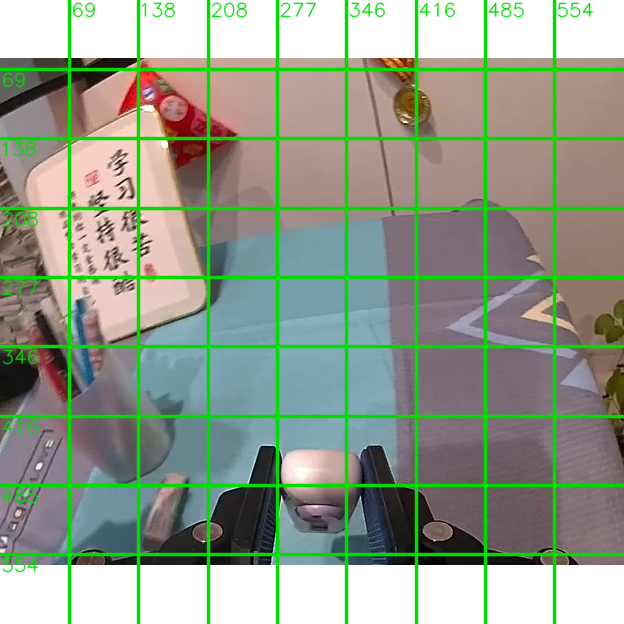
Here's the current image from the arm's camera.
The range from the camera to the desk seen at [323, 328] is 34cm.
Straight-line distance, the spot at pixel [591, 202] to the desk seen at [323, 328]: 55cm.
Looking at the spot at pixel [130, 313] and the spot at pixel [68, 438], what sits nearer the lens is the spot at pixel [68, 438].
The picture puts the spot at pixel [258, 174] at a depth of 65cm.
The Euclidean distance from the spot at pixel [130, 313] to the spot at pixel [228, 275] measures 12cm.
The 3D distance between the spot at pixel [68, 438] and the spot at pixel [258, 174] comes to 55cm.
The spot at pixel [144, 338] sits 40cm from the camera.
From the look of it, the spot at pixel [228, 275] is 46cm from the camera.
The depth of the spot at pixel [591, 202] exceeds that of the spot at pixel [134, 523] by 31cm.
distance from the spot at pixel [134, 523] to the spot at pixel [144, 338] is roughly 22cm
